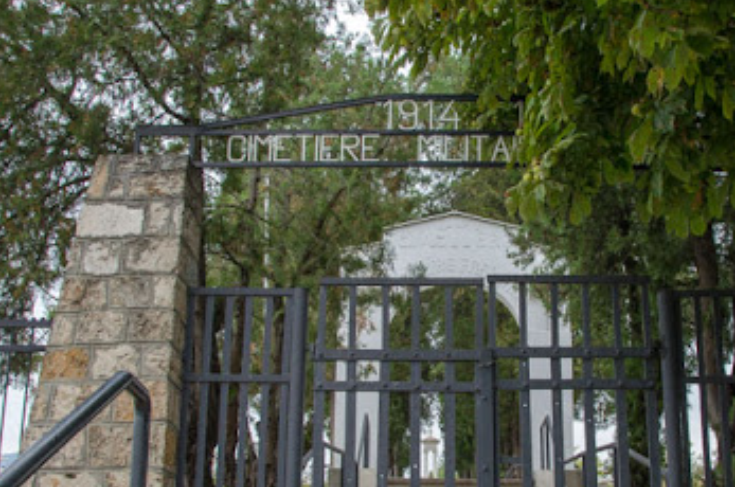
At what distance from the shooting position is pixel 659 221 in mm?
8327

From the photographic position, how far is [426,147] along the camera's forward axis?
6.06 m

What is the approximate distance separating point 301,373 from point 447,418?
906 mm

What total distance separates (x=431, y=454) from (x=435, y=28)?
14.5m

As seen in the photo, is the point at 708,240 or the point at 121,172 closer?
the point at 121,172

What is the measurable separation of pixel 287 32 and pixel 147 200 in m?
3.22

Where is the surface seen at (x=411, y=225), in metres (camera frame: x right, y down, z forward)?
(0.68, -0.27, 14.20)

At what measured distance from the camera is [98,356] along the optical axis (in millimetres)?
5434

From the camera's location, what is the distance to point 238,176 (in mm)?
9233

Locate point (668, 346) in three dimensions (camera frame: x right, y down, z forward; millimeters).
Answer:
(1800, 613, 5506)

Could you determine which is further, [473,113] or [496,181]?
[496,181]

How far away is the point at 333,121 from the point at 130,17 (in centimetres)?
295

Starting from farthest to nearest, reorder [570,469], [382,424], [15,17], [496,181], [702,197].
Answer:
[496,181], [570,469], [15,17], [382,424], [702,197]

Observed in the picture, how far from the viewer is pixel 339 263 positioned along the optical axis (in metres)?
9.81

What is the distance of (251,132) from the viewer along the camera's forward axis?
5828 mm

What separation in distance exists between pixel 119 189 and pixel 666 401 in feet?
11.4

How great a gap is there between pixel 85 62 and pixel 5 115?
0.77 metres

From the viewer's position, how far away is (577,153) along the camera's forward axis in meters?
4.59

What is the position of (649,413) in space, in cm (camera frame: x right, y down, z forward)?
(168, 101, 547)

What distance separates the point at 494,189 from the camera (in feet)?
61.3

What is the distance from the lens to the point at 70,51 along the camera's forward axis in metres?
7.68

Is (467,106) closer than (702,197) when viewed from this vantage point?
No

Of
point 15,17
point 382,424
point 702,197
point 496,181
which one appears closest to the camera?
point 702,197
